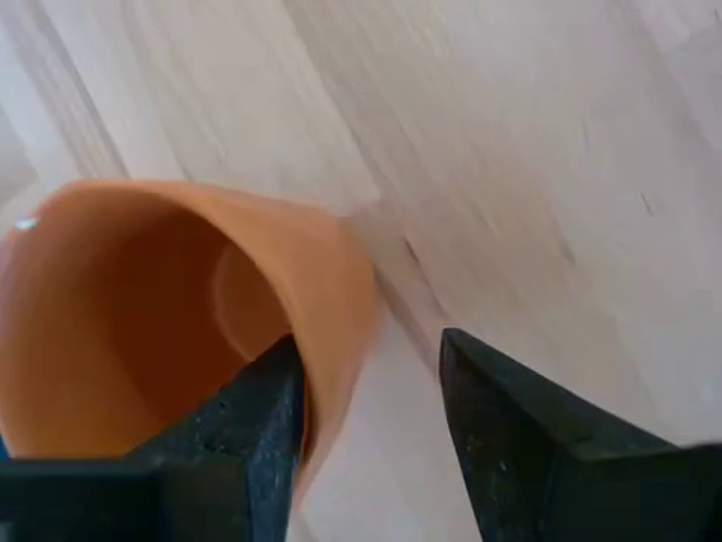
camera-to-spot at x=447, y=80 distance: 16.6 centimeters
the spot at x=567, y=414 depth from viewpoint: 6.7 centimeters
the spot at x=27, y=173 vs the spot at x=260, y=396 nearer camera: The spot at x=260, y=396
the spot at x=47, y=103 observed depth: 21.2 centimeters
camera depth of the spot at x=100, y=345: 13.3 centimeters
distance from the spot at x=647, y=91 to the spot at x=100, y=345: 17.8 centimeters
distance camera to the spot at x=647, y=91: 15.2 centimeters
straight-line distance the spot at x=27, y=173 to the spot at x=47, y=103: 3.5 centimeters
